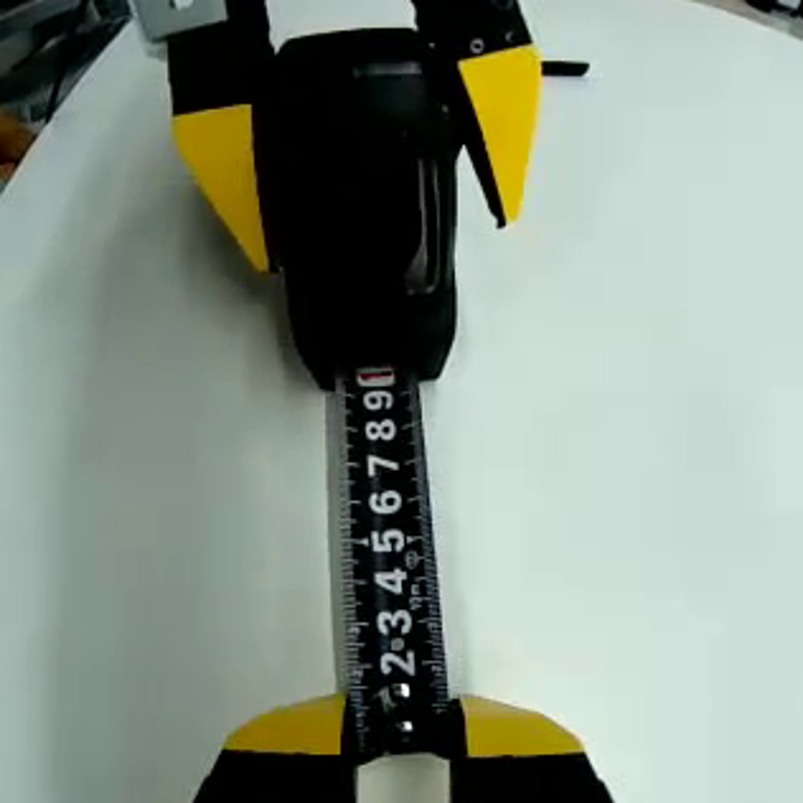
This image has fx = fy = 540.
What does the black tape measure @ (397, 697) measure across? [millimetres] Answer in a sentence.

The black tape measure @ (397, 697) is approximately 23 millimetres in width.

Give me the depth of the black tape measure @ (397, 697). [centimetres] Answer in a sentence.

The camera is separated from the black tape measure @ (397, 697) by 11.4 centimetres.

